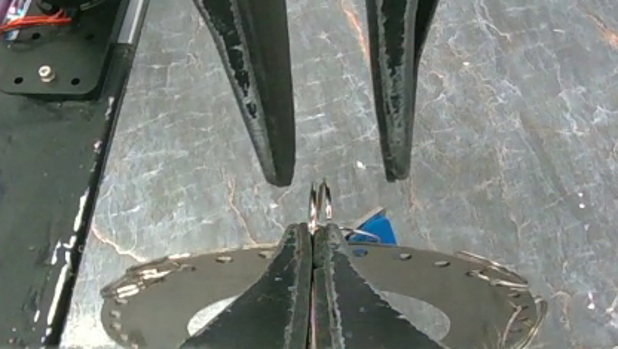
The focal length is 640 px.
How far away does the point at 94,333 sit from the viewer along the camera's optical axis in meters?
0.354

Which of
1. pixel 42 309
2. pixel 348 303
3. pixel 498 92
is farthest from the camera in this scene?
pixel 498 92

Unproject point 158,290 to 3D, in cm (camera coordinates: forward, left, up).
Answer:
(16.6, 3.9, -3.0)

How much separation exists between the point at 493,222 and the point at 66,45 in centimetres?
30.9

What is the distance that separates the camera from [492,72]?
16.71 inches

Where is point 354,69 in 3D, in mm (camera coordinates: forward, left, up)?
(433, -31, 71)

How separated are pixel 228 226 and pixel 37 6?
22.6 centimetres

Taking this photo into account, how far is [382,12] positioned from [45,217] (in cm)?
32.4

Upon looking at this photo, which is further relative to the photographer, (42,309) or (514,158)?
(514,158)

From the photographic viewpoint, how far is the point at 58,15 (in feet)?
1.489

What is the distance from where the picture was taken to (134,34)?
460 mm

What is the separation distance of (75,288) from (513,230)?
25.2cm

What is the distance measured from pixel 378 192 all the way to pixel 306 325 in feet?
0.979

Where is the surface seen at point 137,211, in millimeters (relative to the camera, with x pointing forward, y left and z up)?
(390, 103, -22)

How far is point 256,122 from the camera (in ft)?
0.449

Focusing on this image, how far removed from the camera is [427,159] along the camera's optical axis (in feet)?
1.291

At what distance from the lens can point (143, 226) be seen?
384 mm

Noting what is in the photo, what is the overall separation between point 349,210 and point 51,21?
9.95 inches

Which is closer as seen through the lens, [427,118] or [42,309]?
[42,309]

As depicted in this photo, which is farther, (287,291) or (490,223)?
(490,223)

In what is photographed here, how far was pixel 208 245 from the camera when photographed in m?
0.375

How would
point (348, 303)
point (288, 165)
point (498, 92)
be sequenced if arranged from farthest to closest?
point (498, 92) → point (288, 165) → point (348, 303)

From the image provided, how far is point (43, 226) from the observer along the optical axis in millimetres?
386
